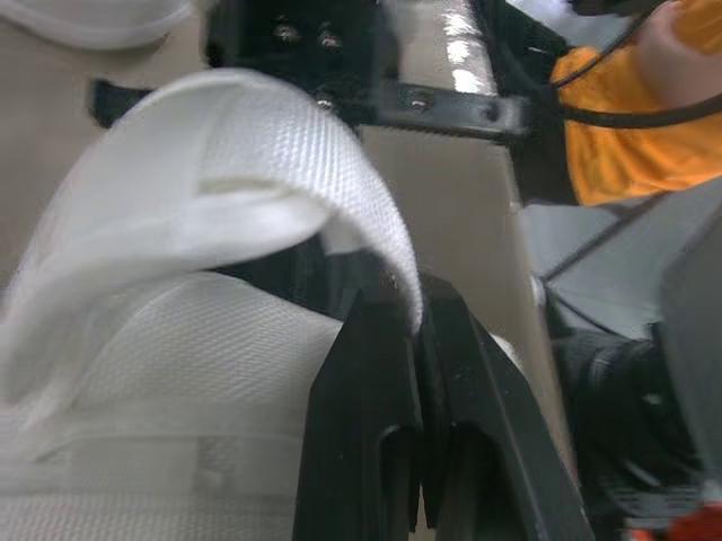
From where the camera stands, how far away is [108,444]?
3.02 inches

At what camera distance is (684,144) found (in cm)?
76.6

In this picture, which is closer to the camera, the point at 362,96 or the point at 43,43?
the point at 362,96

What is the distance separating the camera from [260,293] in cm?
9.3

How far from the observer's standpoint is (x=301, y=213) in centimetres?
6.6

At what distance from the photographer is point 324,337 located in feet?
0.290

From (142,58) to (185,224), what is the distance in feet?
0.551

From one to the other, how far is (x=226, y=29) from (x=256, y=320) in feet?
0.228

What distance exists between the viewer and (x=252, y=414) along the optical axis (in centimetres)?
7.7

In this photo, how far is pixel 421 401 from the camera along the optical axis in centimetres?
6.5

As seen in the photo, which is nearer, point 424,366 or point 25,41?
point 424,366

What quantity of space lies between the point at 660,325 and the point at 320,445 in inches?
10.67

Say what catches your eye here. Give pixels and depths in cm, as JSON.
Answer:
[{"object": "white strap", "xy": [247, 145], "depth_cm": 6.7}]

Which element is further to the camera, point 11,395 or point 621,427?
point 621,427

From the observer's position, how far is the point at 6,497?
0.238 feet

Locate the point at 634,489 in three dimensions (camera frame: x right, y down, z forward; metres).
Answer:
(0.170, 0.140, 0.276)

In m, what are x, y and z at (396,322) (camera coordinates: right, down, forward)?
(0.005, 0.009, 0.072)

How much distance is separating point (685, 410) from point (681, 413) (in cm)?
1.9
